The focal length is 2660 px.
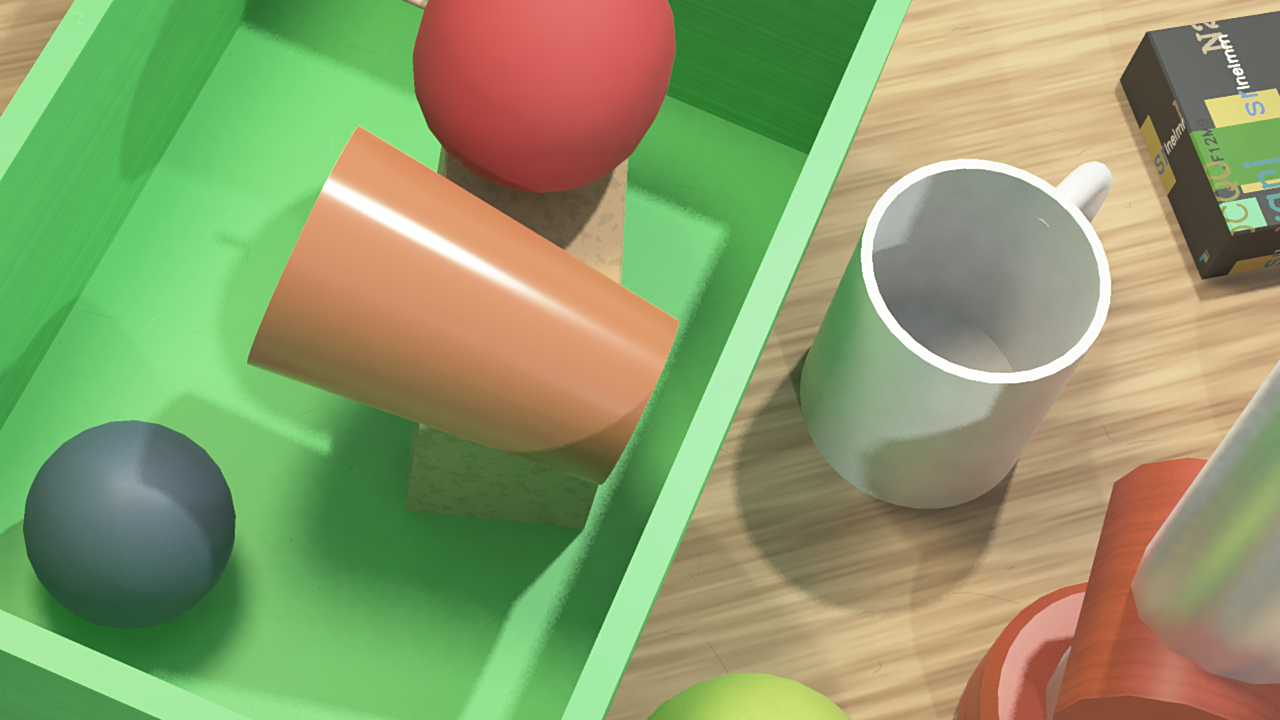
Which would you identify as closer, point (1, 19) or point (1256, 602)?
point (1256, 602)

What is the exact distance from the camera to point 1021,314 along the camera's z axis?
803mm

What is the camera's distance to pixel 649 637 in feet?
2.514

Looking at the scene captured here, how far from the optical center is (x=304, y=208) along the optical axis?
31.92 inches

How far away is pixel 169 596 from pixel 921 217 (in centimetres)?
24.2

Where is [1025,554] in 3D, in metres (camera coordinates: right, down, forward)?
(0.115, 0.058, 0.797)

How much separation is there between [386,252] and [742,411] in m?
0.172

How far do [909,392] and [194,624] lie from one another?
0.210 meters

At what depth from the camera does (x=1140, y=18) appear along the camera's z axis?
0.897 m

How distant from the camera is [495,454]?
73.4 cm

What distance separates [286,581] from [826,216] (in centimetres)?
21.1

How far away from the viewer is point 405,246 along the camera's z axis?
669 mm

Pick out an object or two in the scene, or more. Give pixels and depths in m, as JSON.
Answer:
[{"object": "mug", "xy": [970, 304], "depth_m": 0.819}]

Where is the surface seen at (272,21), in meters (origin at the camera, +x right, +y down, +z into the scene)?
(-0.116, -0.107, 0.840)

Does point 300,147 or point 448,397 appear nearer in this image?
point 448,397

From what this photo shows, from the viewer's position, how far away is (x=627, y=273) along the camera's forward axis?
81.7cm

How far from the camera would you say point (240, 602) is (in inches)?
29.50
